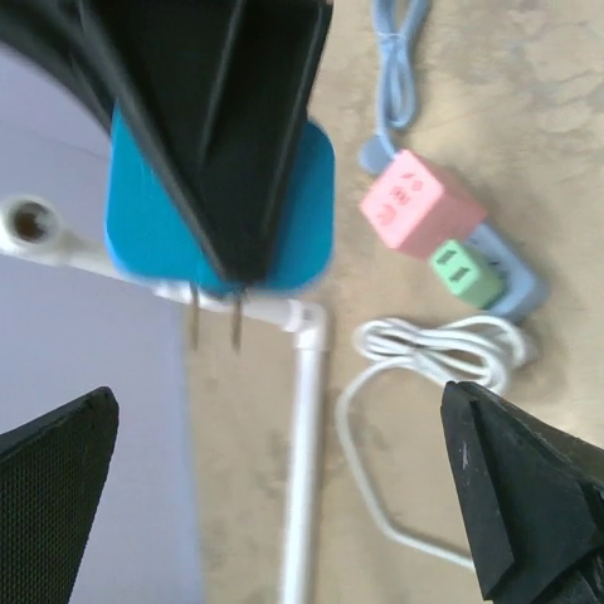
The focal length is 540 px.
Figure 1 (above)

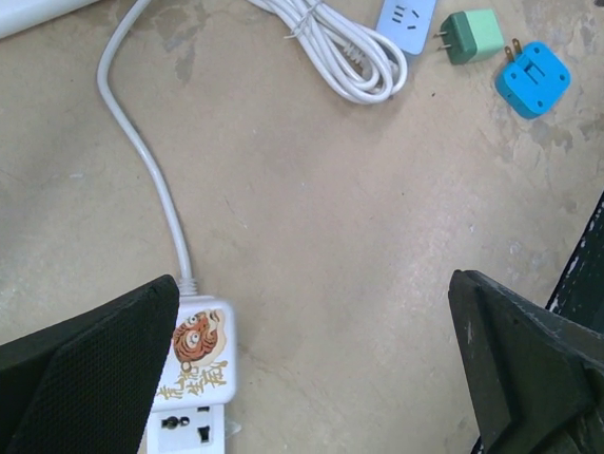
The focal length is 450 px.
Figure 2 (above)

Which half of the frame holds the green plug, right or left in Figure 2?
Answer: right
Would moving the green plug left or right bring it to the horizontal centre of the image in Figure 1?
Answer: left
